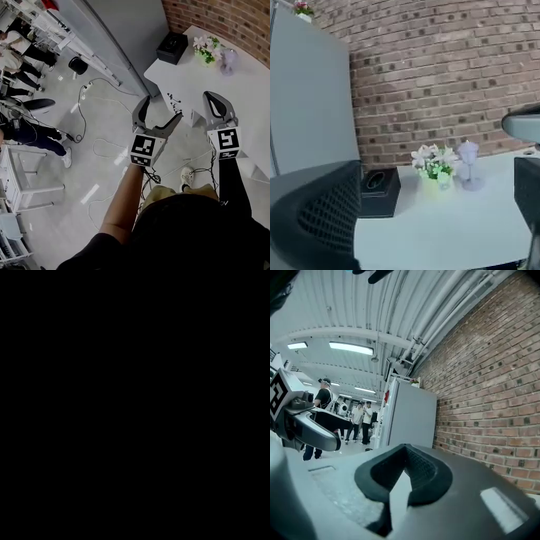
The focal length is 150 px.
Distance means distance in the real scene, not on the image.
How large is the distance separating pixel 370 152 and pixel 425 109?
44.2cm

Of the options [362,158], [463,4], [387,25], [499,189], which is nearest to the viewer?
[499,189]

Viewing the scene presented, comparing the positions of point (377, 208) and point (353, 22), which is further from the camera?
point (353, 22)

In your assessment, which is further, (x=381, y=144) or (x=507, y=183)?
(x=381, y=144)

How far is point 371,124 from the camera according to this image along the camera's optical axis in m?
0.979

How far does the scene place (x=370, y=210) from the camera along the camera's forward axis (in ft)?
1.780

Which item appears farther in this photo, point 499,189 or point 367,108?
point 367,108

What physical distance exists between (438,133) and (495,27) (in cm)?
69.8

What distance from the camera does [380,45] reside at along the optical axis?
2.785 ft

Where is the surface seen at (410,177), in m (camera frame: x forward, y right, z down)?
(0.805, 0.024, 0.211)

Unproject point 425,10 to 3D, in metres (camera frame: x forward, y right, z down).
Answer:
(0.715, 0.085, -0.714)

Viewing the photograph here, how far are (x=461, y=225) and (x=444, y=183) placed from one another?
0.131 metres

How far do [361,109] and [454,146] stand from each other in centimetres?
59.9

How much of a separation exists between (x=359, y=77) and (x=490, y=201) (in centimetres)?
92.4

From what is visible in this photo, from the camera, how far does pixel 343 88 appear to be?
834 millimetres

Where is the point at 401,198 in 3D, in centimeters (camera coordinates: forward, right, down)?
(64.5, -1.9, 25.1)

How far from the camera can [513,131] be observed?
16.1 cm

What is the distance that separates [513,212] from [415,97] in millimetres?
694

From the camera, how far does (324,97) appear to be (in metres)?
0.707

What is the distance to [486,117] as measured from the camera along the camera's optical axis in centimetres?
76.8

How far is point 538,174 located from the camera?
6.0 centimetres

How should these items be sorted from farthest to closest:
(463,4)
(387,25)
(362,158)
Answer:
(362,158)
(387,25)
(463,4)

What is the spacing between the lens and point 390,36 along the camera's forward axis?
2.683 feet
